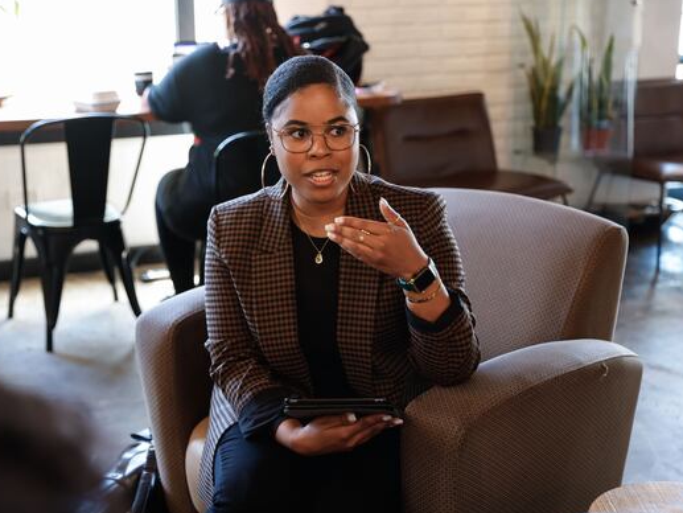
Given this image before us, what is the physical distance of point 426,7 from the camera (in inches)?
178

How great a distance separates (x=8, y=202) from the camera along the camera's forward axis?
14.0 feet

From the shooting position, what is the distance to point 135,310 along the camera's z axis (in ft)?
12.2

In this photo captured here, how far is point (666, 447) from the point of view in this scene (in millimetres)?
2861

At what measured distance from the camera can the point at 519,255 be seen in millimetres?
2107

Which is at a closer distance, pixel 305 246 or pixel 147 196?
pixel 305 246

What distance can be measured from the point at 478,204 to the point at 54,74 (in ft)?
9.06

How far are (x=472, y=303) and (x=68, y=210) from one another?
1.96m

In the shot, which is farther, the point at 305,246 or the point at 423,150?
the point at 423,150

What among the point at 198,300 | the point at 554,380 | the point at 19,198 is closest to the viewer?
the point at 554,380

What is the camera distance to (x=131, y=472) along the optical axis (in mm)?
2116

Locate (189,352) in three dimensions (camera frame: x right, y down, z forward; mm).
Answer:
(-323, 203, 2067)

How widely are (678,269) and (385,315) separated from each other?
3.01 meters

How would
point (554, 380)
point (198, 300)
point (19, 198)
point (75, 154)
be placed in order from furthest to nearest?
point (19, 198) → point (75, 154) → point (198, 300) → point (554, 380)

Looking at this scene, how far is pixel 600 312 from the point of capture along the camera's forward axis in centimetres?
204

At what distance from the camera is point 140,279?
14.4ft

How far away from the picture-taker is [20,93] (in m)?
4.31

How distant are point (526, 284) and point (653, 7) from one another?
3391mm

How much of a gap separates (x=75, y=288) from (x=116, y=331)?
61 centimetres

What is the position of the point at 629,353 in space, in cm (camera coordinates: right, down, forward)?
(57, 19, 194)

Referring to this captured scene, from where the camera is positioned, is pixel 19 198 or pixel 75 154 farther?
pixel 19 198

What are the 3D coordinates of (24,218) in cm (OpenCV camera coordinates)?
(-115, -14, 352)

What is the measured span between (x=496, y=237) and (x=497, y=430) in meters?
0.57
